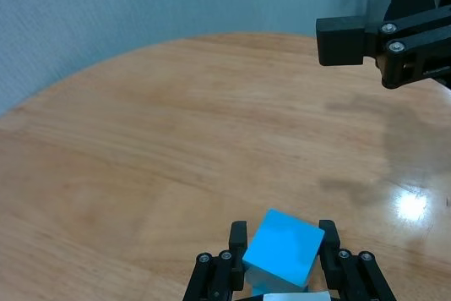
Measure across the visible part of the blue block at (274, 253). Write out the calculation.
Actual size: about 2.8 cm
Opposite edges: (250, 245), (312, 266)
Size in pixels = sqrt((312 - 250)^2 + (266 - 245)^2) = 65 px
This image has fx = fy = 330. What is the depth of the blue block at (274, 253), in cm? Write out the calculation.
Distance from the camera = focal length * actual size / size in pixels = 330 * 2.8 / 65 = 14.2 cm
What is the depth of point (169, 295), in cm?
23.4
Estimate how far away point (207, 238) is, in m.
0.257
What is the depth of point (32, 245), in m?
0.269
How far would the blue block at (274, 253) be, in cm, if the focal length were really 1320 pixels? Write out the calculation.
Distance from the camera = focal length * actual size / size in pixels = 1320 * 2.8 / 65 = 56.9 cm
